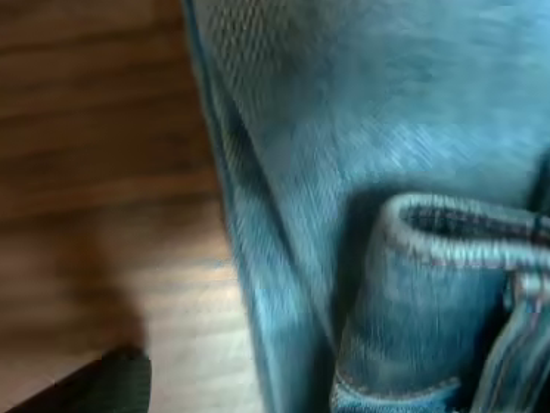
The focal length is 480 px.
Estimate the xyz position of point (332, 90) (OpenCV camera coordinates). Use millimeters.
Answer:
(10, -21, 85)

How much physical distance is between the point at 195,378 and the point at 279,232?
4.2 centimetres

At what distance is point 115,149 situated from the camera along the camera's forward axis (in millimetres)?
90

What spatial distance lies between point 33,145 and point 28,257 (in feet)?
0.071

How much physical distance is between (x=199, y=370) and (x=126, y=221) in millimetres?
38

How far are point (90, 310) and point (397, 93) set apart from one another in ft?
0.240

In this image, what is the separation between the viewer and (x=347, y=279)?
0.310ft

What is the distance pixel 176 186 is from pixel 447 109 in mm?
53

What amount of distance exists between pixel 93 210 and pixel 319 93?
47 millimetres

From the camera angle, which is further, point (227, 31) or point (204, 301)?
point (204, 301)

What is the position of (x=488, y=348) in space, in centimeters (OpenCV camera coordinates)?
(3.9, 2.6, 8.2)

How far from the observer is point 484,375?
0.271 feet

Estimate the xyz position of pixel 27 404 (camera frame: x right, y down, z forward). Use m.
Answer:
(-0.034, 0.028, 0.072)

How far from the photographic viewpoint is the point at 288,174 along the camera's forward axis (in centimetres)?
9.1

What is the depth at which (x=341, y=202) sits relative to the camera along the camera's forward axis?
0.091 metres

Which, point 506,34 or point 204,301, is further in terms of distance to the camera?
point 204,301

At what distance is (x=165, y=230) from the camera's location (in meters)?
0.097

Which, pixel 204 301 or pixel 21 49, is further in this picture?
pixel 204 301

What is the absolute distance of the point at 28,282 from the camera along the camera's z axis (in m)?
0.097

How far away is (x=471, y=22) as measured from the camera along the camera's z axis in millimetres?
79

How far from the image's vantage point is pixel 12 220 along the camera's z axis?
93 millimetres
